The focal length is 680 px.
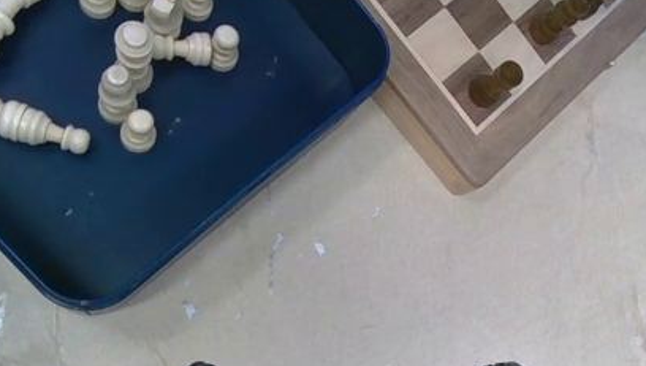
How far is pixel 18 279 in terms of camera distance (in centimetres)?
31.1

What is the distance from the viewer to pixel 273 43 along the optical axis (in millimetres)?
366

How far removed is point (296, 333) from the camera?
13.31 inches

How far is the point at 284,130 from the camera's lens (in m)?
0.357

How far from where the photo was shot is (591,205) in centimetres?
40.3

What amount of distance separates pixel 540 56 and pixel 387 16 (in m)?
0.093

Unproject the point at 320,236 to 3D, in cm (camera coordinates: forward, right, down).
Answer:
(35.2, 0.0, 2.8)

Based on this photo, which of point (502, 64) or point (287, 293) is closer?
point (287, 293)

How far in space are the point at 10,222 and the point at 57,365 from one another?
66 millimetres

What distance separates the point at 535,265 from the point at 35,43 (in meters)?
0.281

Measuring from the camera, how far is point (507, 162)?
1.197ft

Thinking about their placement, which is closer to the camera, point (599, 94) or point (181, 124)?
point (181, 124)

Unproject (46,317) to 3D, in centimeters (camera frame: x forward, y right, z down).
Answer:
(31.0, -12.2, 6.0)

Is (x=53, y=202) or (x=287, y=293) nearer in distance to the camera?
(x=53, y=202)

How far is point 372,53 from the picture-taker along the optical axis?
337 mm

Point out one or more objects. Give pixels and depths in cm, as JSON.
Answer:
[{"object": "blue tray", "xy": [78, 259], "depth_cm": 31.7}]

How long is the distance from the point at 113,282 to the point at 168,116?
84 mm

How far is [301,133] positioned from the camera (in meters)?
0.359
